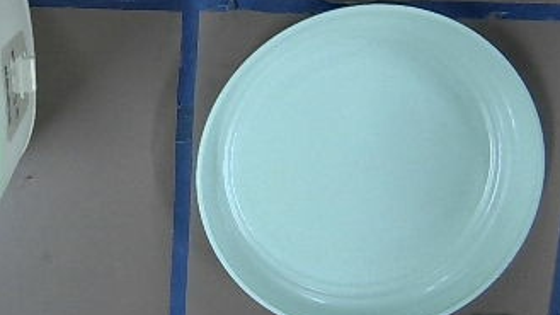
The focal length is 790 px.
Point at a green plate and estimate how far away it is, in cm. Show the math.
Position in the image: (371, 166)
Edges: (198, 170), (543, 170)
Size in the image = 543 - 198 = 345 px
Real size ≈ 20.6 cm
Distance = focal length * real size / size in the image = 790 * 20.6 / 345 = 47.2 cm
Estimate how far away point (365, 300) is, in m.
0.487
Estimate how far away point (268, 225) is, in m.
0.477
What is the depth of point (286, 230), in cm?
47.9
